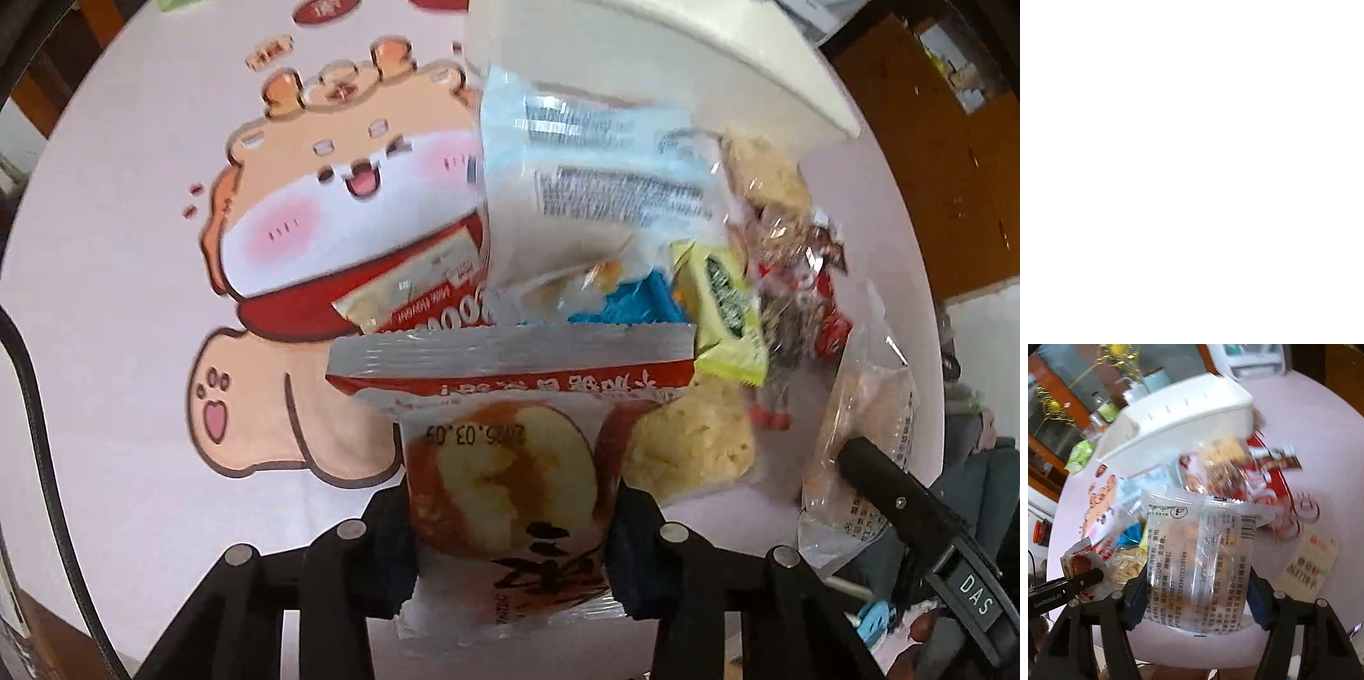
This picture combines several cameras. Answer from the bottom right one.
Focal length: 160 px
please estimate depth for the beige cracker packet at 1308,566 6 inches
please estimate depth for the spot at 1164,645 6 inches
please estimate depth for the spot at 1082,521 13 inches
please estimate depth for the spot at 1284,550 7 inches
please estimate depth for the spot at 1185,467 11 inches
